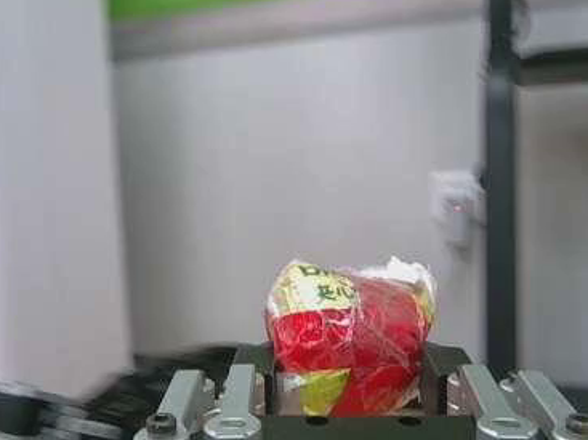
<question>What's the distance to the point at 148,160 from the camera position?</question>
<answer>1.31 meters</answer>
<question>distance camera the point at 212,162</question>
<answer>1.26 meters</answer>
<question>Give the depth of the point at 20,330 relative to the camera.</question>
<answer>0.85 meters</answer>
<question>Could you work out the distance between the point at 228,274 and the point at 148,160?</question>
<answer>0.29 meters</answer>
